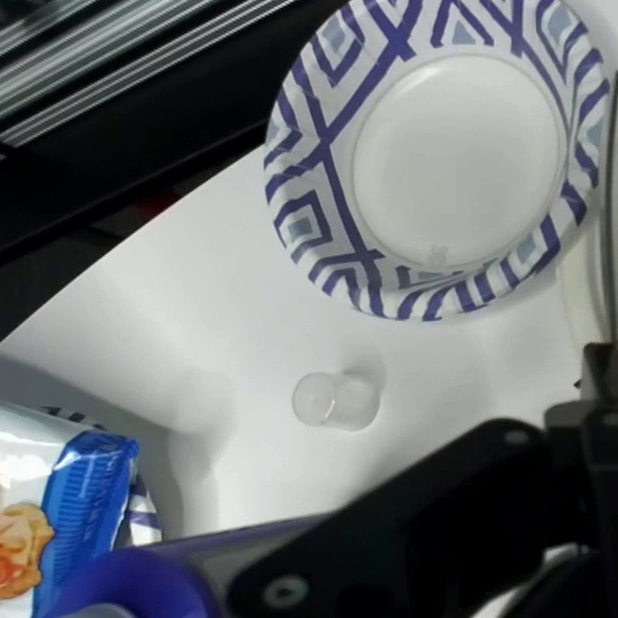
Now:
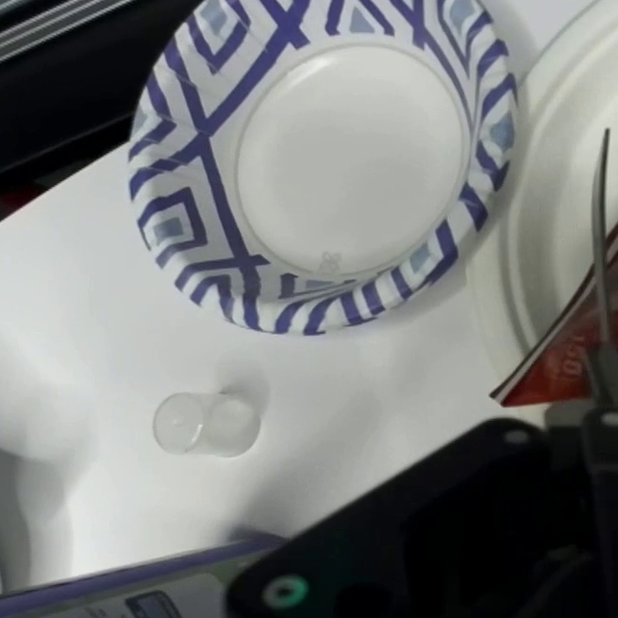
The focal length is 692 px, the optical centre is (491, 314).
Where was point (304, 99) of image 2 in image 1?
[412, 107]
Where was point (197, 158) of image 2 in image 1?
[320, 164]
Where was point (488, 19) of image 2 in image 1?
[584, 29]
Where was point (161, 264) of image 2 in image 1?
[295, 259]
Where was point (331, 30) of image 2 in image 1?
[436, 43]
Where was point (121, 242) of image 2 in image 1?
[256, 240]
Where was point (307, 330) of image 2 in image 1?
[425, 317]
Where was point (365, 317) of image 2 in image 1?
[477, 304]
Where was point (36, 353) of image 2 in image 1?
[182, 339]
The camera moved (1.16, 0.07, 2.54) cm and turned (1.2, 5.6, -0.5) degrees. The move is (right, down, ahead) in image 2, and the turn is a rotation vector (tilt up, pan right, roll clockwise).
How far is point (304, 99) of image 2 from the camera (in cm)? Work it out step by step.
Same point in image 1: (412, 107)
Lens distortion: small
Corrected for the turn = (412, 107) rotated by (-1.2, -5.6, 0.5) degrees = (345, 119)
Disparity in x = 345 - 304 = 41 px
Pixels from centre = 345 - 491 = -146 px
Depth = (focal length · move right - pixels from centre · move ahead) / disparity = (692 · 1.16 - (-146) · 2.54) / 41 = (802.72 - (-370.84)) / 41 = 1173.56 / 41 = 28.6 cm
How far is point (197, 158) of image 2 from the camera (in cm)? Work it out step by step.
Same point in image 1: (320, 164)
Lens distortion: small
Corrected for the turn = (320, 164) rotated by (-1.2, -5.6, 0.5) degrees = (248, 173)
Disparity in x = 248 - 197 = 51 px
Pixels from centre = 248 - 491 = -243 px
Depth = (focal length · move right - pixels from centre · move ahead) / disparity = (692 · 1.16 - (-243) · 2.54) / 51 = (802.72 - (-617.22)) / 51 = 1419.94 / 51 = 27.8 cm
